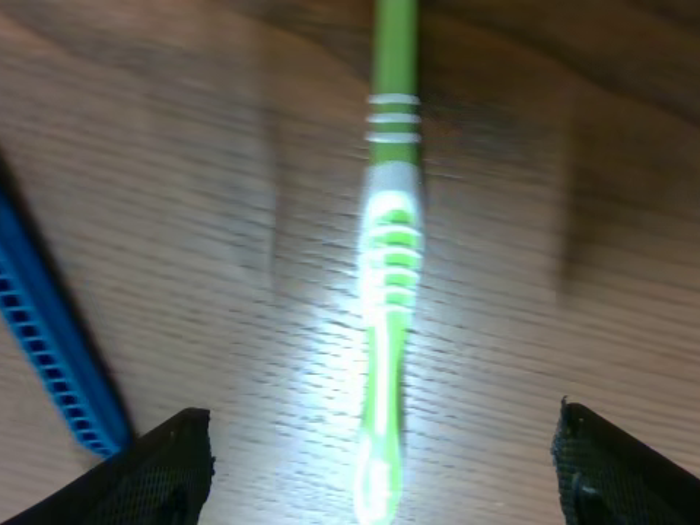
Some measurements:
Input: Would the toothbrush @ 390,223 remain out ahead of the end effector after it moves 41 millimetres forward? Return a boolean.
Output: False
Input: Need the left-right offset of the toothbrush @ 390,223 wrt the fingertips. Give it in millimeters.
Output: right by 4
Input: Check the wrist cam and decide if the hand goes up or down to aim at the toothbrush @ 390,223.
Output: up
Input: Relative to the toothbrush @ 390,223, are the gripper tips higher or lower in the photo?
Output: Lower
